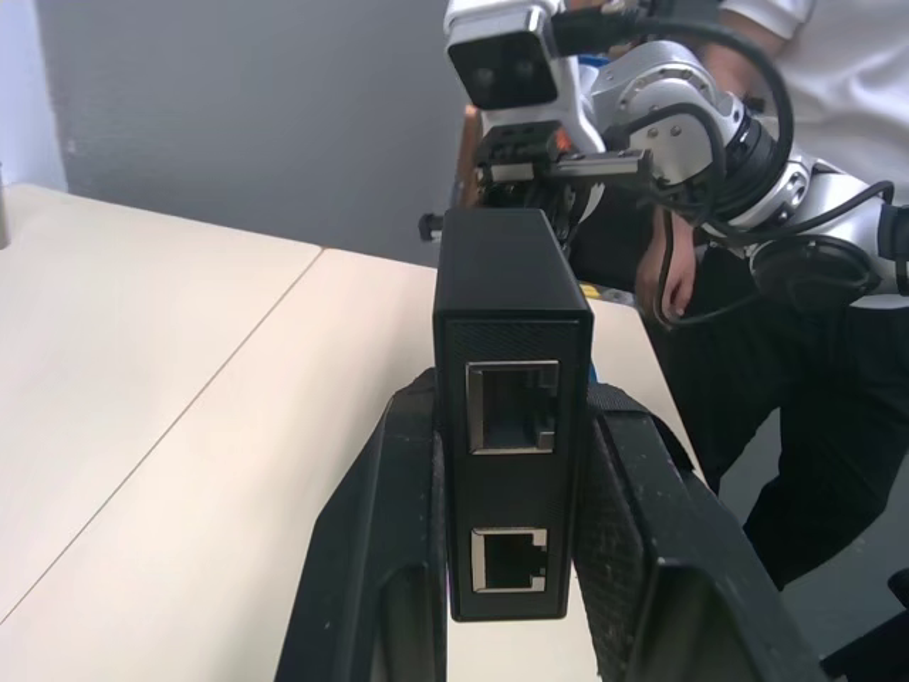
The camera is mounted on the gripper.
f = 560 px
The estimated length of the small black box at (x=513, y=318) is 7.5 centimeters.
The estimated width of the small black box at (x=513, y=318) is 2.0 centimeters.
